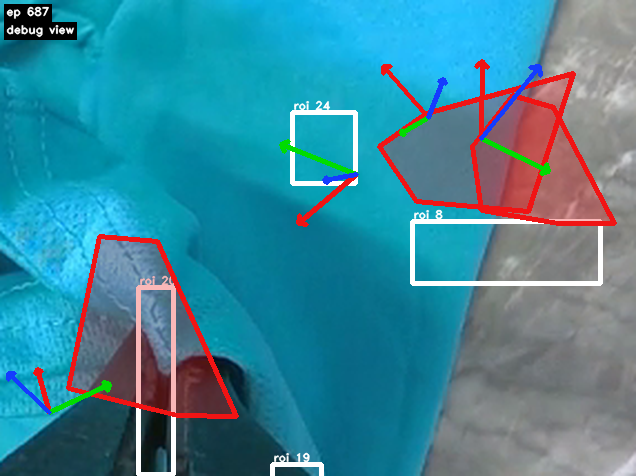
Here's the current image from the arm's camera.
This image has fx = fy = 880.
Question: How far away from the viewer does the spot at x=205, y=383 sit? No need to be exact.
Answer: 4 inches

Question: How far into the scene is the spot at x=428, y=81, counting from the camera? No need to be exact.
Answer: 8 inches

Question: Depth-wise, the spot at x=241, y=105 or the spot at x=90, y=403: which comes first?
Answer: The spot at x=90, y=403

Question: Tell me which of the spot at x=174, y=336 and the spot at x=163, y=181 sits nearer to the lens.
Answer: The spot at x=174, y=336

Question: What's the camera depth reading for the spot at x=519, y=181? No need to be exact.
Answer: 8 inches

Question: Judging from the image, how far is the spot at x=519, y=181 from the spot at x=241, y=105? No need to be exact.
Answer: 3 inches

